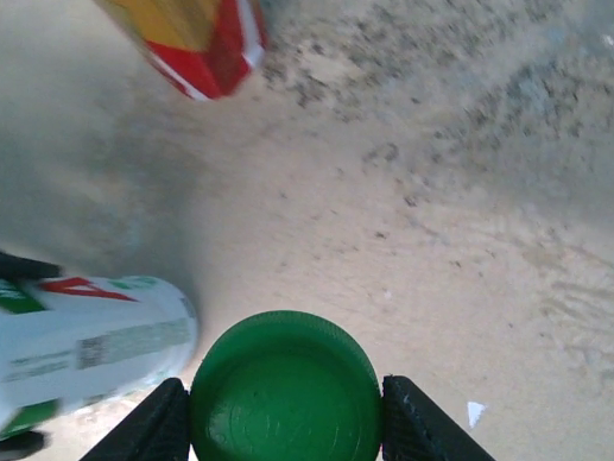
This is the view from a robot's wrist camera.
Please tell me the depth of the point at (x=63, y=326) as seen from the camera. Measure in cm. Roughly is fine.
16 cm.
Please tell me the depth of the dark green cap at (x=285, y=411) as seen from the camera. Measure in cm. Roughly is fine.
9 cm.
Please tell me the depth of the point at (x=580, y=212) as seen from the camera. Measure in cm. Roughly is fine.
26 cm.
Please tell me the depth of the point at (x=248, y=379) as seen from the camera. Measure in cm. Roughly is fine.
9 cm.
